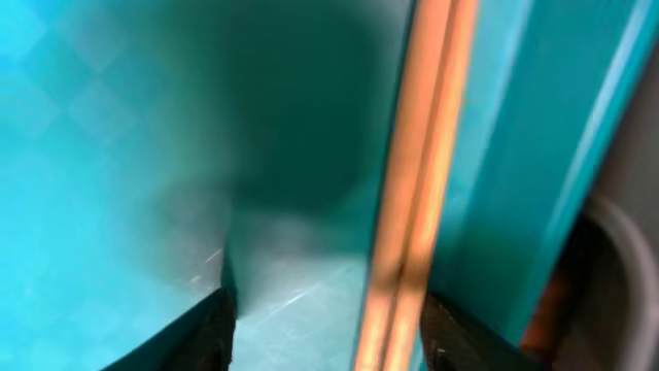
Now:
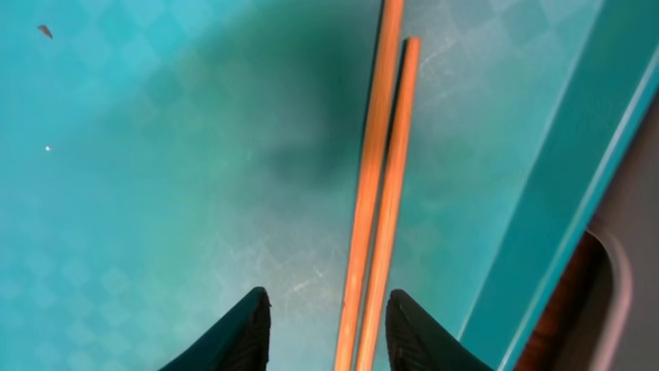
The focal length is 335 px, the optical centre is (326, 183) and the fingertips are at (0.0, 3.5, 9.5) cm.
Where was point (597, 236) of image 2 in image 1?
[594, 215]
